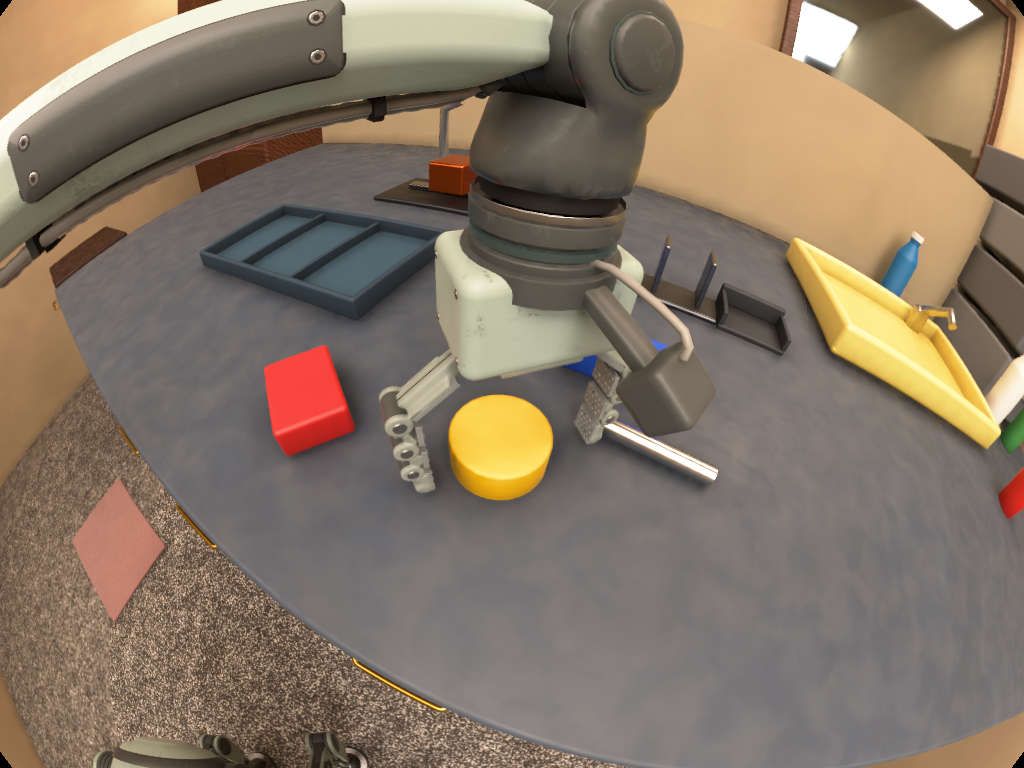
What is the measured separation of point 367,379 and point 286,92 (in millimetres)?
270

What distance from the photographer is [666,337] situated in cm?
39.2

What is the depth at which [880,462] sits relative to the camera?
28.7 centimetres

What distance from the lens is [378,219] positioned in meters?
0.490

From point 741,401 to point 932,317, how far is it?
3.559ft

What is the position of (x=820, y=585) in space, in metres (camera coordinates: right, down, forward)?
(0.244, 0.159, 0.199)

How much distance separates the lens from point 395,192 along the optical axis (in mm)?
624

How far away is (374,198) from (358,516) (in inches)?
23.46

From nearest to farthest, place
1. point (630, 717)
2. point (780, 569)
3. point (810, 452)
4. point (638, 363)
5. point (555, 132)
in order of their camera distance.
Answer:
point (555, 132) → point (638, 363) → point (630, 717) → point (780, 569) → point (810, 452)

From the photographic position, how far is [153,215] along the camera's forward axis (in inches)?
55.29

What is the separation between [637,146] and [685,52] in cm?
90.9

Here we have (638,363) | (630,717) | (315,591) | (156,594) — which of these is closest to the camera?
(638,363)

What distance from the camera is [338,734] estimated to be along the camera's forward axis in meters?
0.614

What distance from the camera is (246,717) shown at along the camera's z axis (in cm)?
57.0

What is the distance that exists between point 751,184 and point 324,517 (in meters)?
1.053

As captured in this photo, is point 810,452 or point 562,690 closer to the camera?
point 562,690

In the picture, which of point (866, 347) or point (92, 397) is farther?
point (92, 397)

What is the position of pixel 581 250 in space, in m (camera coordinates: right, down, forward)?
(0.025, -0.047, 0.127)

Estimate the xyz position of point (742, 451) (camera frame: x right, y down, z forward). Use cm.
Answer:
(20.4, 6.0, 29.0)

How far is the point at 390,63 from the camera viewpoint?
6.5cm

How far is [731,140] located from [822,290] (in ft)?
1.570

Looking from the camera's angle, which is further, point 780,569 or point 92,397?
point 92,397

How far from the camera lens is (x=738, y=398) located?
33.6cm
